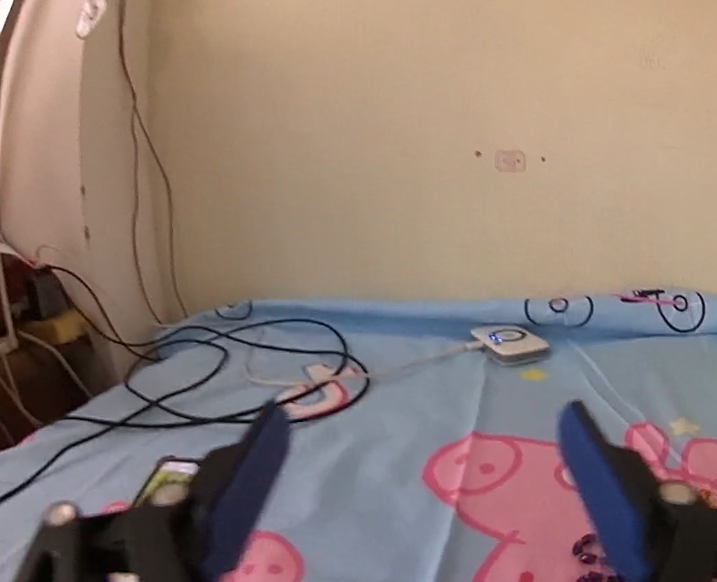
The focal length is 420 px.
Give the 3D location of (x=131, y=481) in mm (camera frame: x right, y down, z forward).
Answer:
(-169, 132, 250)

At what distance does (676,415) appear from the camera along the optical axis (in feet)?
0.816

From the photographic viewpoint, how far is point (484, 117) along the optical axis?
45.3cm

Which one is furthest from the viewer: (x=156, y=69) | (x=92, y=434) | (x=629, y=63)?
(x=156, y=69)

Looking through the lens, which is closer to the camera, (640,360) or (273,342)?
(640,360)

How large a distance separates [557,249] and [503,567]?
0.385 metres

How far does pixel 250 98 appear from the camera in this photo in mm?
549

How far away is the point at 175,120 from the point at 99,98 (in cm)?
14.0

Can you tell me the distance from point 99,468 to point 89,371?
13.37 inches

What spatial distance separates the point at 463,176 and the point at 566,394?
0.923ft

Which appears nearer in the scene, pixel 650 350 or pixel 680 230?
pixel 650 350

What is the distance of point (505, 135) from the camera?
0.449 metres

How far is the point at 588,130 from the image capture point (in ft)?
1.353

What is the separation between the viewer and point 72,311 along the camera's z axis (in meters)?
0.539

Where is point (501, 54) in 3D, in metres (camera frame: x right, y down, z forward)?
(0.160, -0.286, 0.427)

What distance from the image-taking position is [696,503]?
0.177 feet

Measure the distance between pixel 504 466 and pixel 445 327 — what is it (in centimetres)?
25.0

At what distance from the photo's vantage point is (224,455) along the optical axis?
0.083m

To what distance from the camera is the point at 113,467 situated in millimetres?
266

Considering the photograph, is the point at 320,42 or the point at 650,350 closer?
the point at 650,350

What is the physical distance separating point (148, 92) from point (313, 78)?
1.041 ft

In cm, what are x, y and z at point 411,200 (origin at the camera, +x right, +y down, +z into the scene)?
(6.3, -11.2, 50.7)

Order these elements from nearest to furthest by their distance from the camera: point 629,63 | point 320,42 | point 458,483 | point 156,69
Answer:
point 458,483, point 629,63, point 320,42, point 156,69
